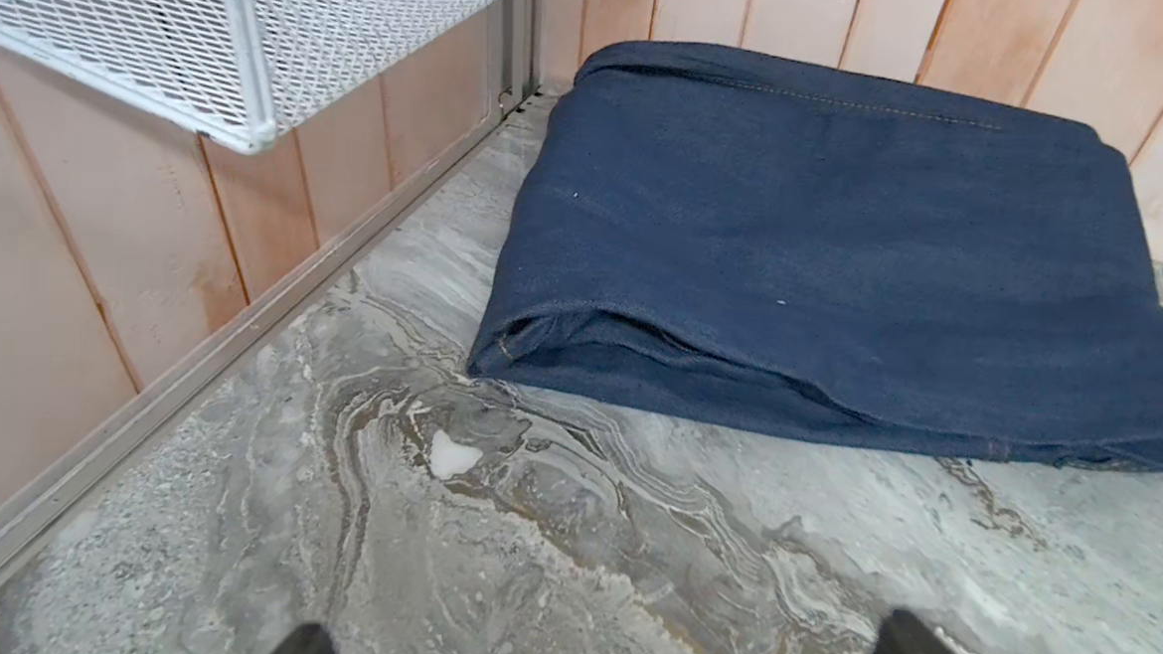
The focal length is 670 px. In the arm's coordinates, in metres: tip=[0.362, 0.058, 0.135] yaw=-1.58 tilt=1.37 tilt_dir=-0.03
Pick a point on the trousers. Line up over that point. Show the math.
Trousers: at (836, 274)
Where the gripper would land: below the picture
Offset right in the picture ≈ 0.121 m
Offset up in the picture ≈ 0.205 m
Picture right, in the arm's axes = (cos(yaw), sin(yaw)) = (cos(-1.58), sin(-1.58)) = (-0.009, -1.000)
Picture up, in the arm's axes = (-sin(yaw), cos(yaw)) = (1.000, -0.009)
Move = offset right · picture right + offset up · picture up = 0.121 · (-0.009, -1.000) + 0.205 · (1.000, -0.009) = (0.204, -0.123) m
Target = tip + move = (0.362, 0.058) + (0.204, -0.123) = (0.566, -0.065) m
Length of the move = √(0.204² + (-0.123)²) = 0.238 m
Already lined up (within 0.02 m)? 0.238 ≥ 0.02, so no
